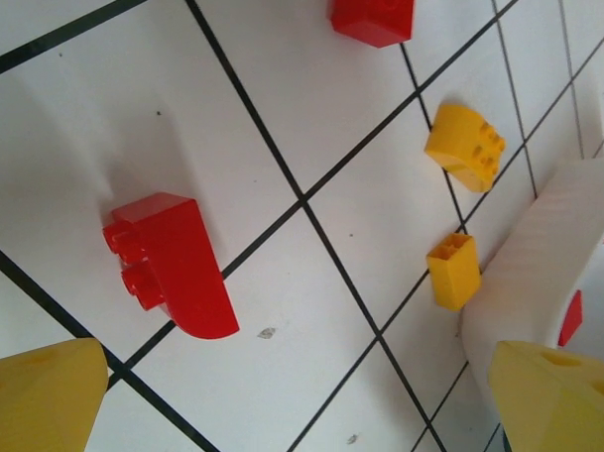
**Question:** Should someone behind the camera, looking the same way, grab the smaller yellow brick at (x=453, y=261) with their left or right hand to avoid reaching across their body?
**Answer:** right

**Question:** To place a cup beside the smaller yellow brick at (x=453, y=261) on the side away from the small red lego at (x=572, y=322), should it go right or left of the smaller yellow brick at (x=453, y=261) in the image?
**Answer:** left

